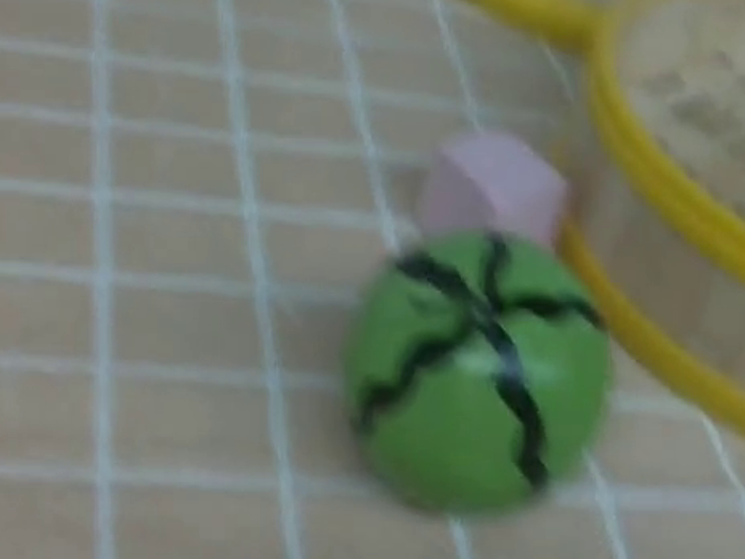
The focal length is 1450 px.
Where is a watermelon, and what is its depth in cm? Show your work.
Pixel: (476, 362)
Edge pixels: (478, 232), (478, 511)
Size in pixels = 511 - 232 = 279 px
Real size ≈ 7.4 cm
Distance from the camera = focal length × real size / size in pixels = 1450 × 7.4 / 279 = 38.5 cm
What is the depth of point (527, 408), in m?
0.372
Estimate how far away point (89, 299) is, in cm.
42.9
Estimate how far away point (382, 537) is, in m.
0.392
